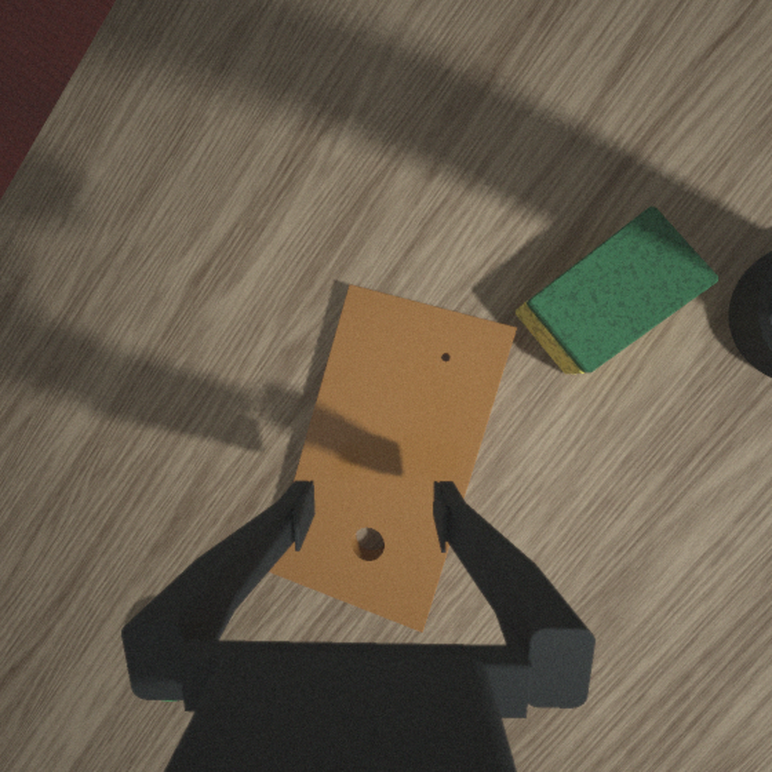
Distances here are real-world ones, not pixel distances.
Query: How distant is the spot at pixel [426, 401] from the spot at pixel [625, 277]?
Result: around 0.13 m
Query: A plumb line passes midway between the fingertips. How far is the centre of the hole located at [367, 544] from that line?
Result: around 0.05 m
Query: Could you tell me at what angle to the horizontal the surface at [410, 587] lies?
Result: around 0°
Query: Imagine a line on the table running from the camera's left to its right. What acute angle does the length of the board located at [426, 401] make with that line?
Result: around 74°
